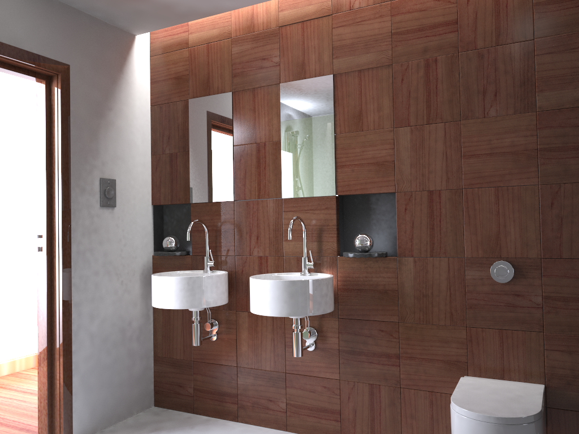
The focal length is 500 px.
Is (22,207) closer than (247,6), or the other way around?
(247,6)

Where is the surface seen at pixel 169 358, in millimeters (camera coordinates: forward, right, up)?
(3106, -741, -877)

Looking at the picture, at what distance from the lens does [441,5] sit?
238 cm

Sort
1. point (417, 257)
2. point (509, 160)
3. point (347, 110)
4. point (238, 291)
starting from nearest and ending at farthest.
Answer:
point (509, 160), point (417, 257), point (347, 110), point (238, 291)

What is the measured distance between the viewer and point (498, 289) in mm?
2239

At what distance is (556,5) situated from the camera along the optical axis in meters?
2.14

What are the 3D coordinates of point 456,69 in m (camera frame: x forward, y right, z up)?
(2.34, 0.78, 0.69)

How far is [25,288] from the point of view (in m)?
4.11

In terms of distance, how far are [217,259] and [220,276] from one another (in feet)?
0.93

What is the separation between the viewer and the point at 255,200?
9.30ft

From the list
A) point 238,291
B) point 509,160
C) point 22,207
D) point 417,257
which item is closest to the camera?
point 509,160

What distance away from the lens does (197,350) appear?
3.01 meters

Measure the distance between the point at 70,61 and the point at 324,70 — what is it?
1.36 m

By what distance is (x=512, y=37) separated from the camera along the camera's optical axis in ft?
7.31

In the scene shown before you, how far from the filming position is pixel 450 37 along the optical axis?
2355 millimetres

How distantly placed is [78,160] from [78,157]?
18 mm

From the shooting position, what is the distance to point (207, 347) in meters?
2.97

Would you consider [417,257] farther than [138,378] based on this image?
No

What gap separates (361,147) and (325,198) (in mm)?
323

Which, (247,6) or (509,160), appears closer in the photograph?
(509,160)

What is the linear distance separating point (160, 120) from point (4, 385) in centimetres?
228

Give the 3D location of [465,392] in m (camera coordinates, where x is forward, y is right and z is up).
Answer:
(2.00, 0.70, -0.70)

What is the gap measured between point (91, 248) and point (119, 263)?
222mm
